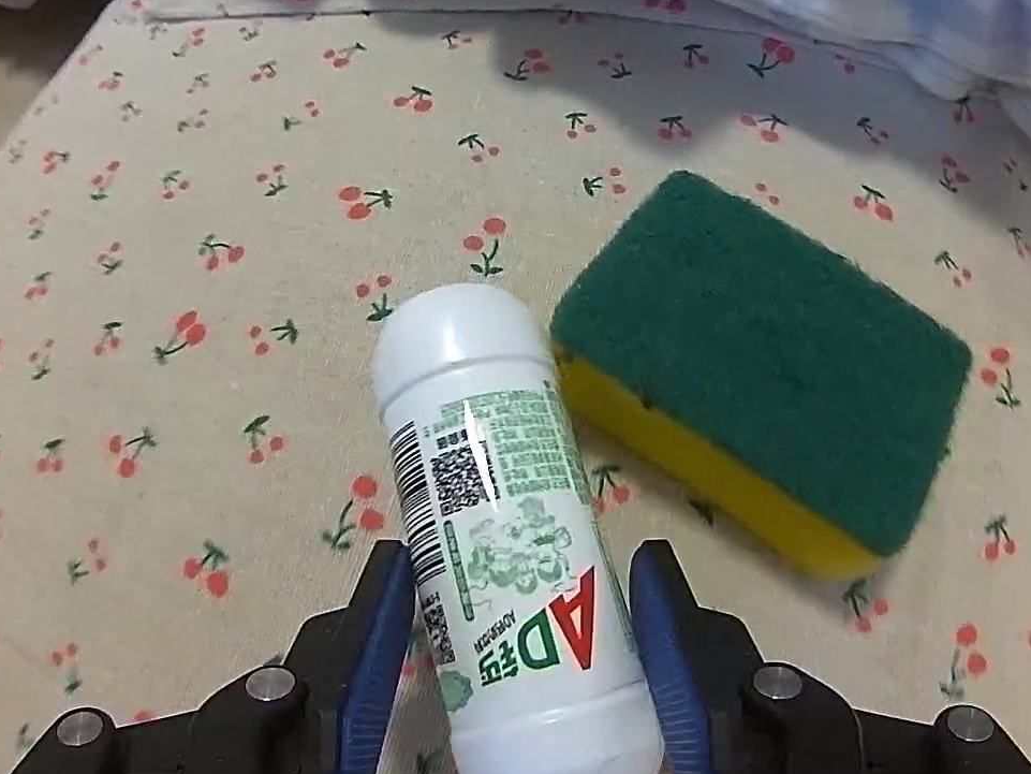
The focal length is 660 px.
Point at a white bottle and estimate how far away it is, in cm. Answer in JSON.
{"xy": [553, 724], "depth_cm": 9.2}
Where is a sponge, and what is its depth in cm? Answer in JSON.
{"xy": [720, 340], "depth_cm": 13.1}
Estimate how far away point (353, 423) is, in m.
0.16
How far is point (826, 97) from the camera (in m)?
0.20
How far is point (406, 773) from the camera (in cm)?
12.5
